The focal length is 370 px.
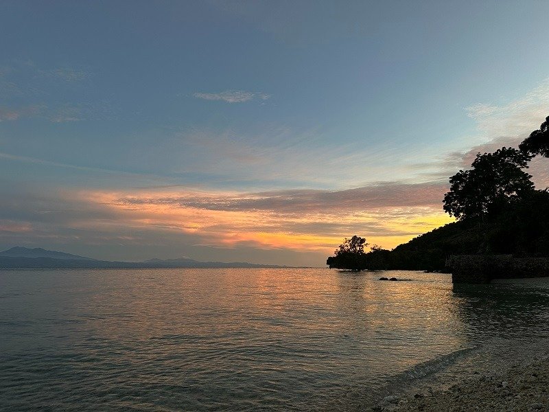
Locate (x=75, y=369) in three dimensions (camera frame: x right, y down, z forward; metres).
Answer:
(-9.44, 7.75, 17.45)

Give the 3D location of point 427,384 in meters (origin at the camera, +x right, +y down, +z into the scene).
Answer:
(6.06, 7.03, 14.50)

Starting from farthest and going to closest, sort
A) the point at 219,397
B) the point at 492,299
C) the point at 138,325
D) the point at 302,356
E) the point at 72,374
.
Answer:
the point at 492,299 → the point at 138,325 → the point at 302,356 → the point at 72,374 → the point at 219,397

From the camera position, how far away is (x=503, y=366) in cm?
1658

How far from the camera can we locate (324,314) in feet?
119

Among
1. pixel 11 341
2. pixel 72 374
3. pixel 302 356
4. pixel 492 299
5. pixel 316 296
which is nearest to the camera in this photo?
pixel 72 374

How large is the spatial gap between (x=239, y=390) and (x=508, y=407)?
9019 mm

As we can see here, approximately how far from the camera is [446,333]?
2569 cm

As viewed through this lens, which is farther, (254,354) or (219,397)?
(254,354)

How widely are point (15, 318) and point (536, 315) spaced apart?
47.0 meters

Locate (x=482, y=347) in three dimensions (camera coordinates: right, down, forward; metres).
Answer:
(11.70, 7.98, 20.69)

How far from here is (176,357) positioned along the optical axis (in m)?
19.5

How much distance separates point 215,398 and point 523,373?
39.1ft

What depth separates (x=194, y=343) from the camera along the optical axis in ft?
75.9

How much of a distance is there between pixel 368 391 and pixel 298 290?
206ft

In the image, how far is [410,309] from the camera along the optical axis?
39812 mm

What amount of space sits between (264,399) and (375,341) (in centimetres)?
1192

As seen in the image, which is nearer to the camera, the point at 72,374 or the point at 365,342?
the point at 72,374

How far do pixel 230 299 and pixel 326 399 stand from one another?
43997mm

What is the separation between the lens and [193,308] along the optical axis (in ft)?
140

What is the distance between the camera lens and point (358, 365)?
57.6 ft

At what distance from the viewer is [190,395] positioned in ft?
45.3

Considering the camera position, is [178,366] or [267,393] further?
[178,366]
